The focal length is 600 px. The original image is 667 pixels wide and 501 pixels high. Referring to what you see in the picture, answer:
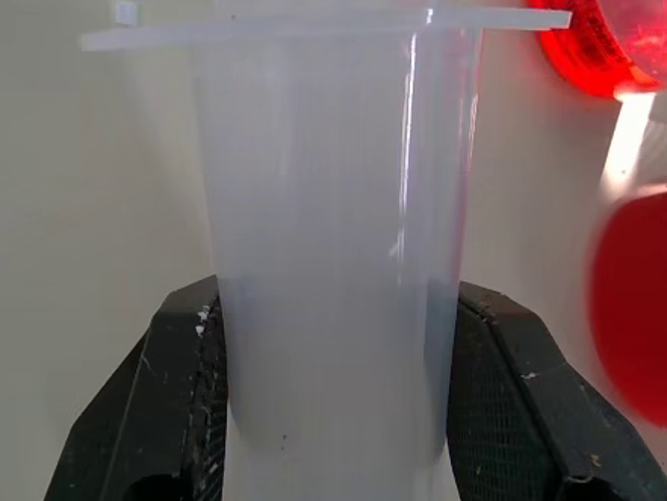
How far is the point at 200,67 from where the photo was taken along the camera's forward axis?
79mm

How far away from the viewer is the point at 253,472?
9.3 cm

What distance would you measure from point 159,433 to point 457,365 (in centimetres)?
4.3

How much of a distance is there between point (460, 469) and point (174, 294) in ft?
0.15

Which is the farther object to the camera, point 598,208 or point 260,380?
point 598,208

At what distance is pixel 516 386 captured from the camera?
0.07 m

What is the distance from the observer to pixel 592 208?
19.9cm

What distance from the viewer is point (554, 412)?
6.5 centimetres

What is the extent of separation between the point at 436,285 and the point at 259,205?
0.085 feet

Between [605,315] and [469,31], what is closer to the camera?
[469,31]

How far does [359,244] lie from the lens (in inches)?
3.11

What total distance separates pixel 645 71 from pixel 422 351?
140mm

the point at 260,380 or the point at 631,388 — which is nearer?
the point at 260,380

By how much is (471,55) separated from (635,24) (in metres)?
0.13

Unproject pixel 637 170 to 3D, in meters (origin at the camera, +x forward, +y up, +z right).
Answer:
(0.213, 0.027, 0.103)

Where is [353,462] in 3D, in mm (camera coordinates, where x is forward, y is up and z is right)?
(88, -31, 3)

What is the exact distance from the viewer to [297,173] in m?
0.08

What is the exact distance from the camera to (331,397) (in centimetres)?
8.5

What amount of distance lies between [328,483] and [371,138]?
0.05 meters

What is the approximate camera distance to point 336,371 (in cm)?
8.3

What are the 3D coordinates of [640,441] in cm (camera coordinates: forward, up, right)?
(6.5, -2.0, 3.2)
